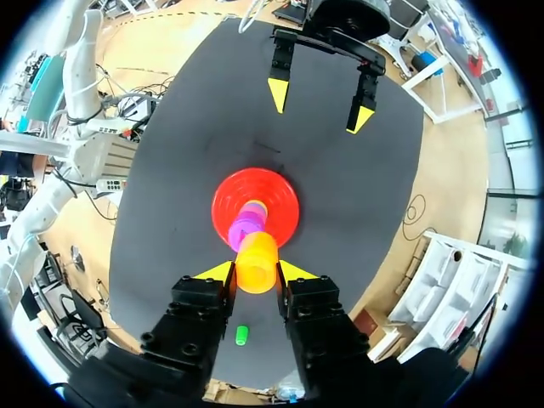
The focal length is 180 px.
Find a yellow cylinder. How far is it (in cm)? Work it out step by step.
Position in the image: (257, 258)
Endpoints: (235, 263), (276, 263)
Apparent size = 276 - 235 = 41 px
Physical size: about 2.6 cm
Distance from the camera = focal length * physical size / apparent size = 180 * 2.6 / 41 = 11.4 cm
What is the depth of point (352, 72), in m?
0.33
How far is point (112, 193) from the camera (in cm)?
78.3
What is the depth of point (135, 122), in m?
0.69
